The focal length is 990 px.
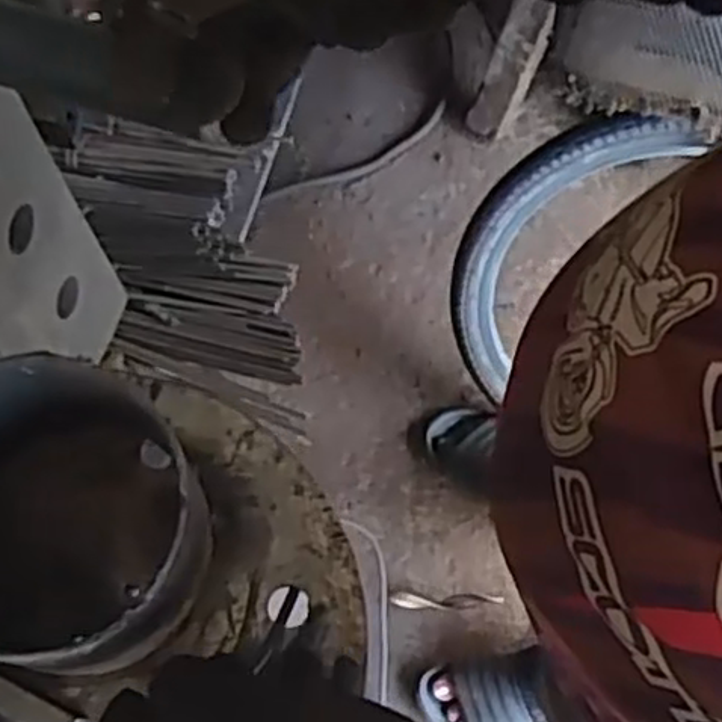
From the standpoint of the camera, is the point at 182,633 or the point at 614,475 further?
the point at 182,633

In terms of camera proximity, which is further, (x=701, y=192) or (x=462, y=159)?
(x=462, y=159)

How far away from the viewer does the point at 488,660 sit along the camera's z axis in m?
1.149

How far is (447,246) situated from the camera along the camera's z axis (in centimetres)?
142.4

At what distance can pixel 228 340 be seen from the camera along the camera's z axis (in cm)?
91.8

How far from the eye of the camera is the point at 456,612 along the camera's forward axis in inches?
48.55

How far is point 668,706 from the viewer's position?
0.296m

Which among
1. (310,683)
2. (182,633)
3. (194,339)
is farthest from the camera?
(194,339)

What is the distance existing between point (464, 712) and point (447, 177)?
750mm

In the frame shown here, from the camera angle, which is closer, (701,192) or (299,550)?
(701,192)

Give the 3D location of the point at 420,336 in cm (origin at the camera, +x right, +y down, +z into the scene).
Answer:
(8.2, -3.1, 138.4)

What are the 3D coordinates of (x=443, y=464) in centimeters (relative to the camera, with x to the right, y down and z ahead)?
(10.9, 14.0, 130.8)

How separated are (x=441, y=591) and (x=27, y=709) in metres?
0.909

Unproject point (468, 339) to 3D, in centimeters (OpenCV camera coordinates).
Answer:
(13.2, -2.3, 122.2)

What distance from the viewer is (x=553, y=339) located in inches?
13.31

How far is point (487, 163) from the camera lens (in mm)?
1481

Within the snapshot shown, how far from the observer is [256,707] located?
327mm

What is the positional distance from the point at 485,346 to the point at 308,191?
38.9 centimetres

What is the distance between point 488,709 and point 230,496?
0.829 metres

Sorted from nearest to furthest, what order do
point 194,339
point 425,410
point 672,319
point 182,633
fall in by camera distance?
point 672,319 < point 182,633 < point 194,339 < point 425,410

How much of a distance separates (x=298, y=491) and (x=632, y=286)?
186 mm

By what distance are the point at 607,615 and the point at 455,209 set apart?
1.189 m

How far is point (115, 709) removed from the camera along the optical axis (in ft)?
1.156
